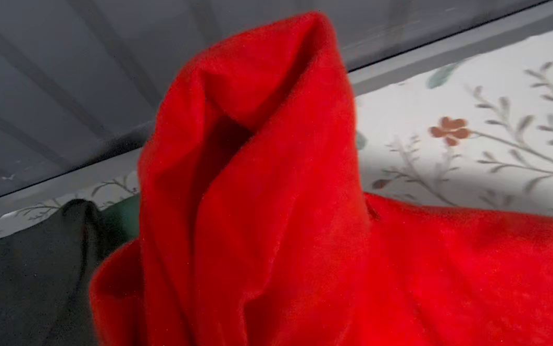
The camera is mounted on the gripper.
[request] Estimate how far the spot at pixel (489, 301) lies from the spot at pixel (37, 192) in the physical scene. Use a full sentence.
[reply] A string stretched from the spot at pixel (37, 192) to the spot at pixel (489, 301) would measure 0.344 m.
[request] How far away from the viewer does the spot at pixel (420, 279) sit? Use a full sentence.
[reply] By my estimate, the spot at pixel (420, 279) is 0.185 m from the camera.
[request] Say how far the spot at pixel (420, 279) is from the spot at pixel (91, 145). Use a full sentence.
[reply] Measured point to point, the spot at pixel (420, 279) and the spot at pixel (91, 145) are 0.259 m apart.
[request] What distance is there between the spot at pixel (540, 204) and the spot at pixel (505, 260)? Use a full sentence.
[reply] Measured point to point, the spot at pixel (540, 204) and the spot at pixel (505, 260) are 0.058 m apart.
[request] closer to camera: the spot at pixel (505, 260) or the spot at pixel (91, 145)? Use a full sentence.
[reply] In the comparison between the spot at pixel (505, 260) and the spot at pixel (91, 145), the closer to the camera is the spot at pixel (505, 260).
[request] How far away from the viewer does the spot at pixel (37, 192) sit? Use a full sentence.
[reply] The depth of the spot at pixel (37, 192) is 0.296 m.
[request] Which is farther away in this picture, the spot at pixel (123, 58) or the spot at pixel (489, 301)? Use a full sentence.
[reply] Between the spot at pixel (123, 58) and the spot at pixel (489, 301), the object deeper in the scene is the spot at pixel (123, 58).
